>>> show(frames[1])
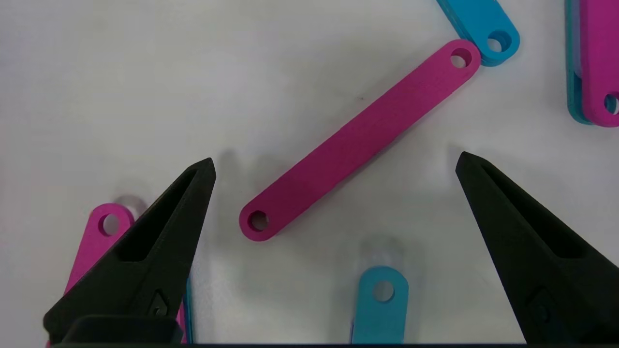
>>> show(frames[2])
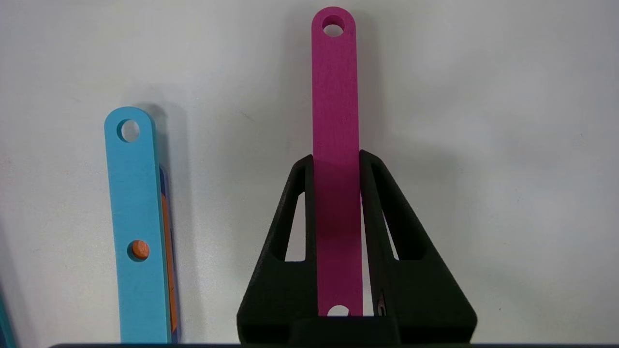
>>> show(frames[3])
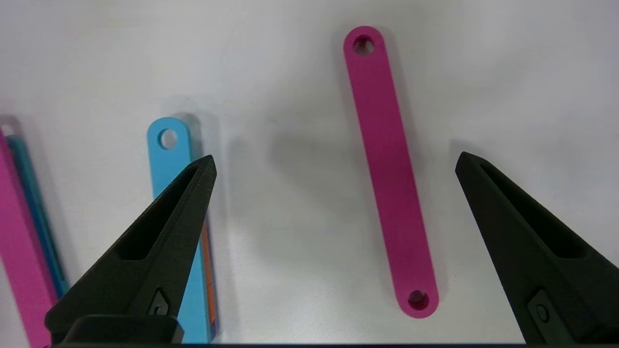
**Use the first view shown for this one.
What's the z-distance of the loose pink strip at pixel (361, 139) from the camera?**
13.5 cm

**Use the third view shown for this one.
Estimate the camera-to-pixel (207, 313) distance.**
14.5 cm

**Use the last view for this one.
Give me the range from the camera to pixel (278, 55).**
14.4 cm

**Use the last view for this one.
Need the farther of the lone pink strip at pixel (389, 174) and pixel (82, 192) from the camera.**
pixel (82, 192)

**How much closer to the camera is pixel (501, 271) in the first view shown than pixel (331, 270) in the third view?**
4.9 cm

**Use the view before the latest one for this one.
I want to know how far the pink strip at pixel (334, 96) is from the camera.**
12.3 cm

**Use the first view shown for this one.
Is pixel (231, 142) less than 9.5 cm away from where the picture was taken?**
no

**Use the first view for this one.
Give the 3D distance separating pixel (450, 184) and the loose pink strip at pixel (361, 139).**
4.5 cm

